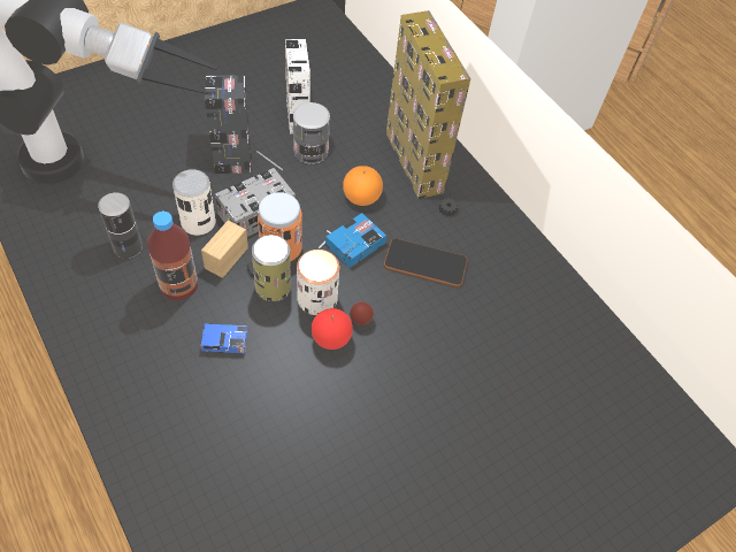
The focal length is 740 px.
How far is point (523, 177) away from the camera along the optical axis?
1602 millimetres

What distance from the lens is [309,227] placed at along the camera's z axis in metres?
1.457

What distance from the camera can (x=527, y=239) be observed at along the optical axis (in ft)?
4.850

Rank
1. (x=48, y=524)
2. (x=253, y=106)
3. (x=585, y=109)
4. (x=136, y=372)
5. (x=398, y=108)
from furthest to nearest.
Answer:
(x=585, y=109)
(x=48, y=524)
(x=253, y=106)
(x=398, y=108)
(x=136, y=372)

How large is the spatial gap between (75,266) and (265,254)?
38.1cm

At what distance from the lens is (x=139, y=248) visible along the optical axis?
1.383 m

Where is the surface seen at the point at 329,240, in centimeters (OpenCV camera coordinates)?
(-7.4, -6.7, 141.1)

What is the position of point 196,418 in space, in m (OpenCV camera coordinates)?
(-0.284, 0.234, 1.216)

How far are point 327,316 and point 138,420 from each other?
35.3 cm

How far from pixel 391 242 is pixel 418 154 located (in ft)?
0.598

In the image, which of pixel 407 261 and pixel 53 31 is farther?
pixel 407 261

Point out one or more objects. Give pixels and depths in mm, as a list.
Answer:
- box (228,123): 1406 mm
- can (271,267): 1259 mm
- bottle (171,258): 1234 mm

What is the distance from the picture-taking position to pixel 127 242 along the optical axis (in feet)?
4.402

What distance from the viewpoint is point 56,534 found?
6.261ft

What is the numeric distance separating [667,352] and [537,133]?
50.1 cm

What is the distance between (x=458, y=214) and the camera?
1.502 meters

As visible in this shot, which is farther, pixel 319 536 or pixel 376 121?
pixel 376 121

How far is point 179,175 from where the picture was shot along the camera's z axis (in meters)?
1.349
